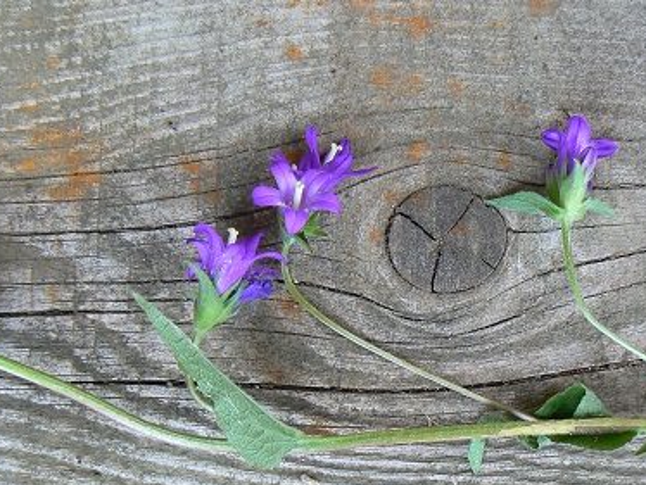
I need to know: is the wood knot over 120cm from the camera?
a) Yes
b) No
b) No
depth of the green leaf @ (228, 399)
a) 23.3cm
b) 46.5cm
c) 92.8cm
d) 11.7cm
b) 46.5cm
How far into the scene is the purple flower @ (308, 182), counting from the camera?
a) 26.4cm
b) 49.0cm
b) 49.0cm
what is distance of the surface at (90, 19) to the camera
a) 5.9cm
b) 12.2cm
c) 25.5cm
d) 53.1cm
d) 53.1cm
